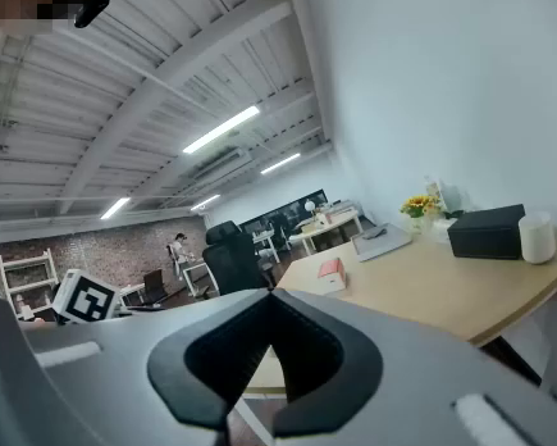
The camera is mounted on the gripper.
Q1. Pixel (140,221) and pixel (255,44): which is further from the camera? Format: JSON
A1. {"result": "pixel (140,221)"}

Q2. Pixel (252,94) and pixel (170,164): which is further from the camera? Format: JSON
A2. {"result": "pixel (170,164)"}

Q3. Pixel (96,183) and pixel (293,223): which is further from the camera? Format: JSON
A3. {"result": "pixel (293,223)"}

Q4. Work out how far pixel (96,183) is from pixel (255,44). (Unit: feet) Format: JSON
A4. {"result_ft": 12.8}

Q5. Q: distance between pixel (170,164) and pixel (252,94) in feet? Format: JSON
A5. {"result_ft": 7.4}

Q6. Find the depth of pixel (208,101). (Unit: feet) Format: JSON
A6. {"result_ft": 7.8}

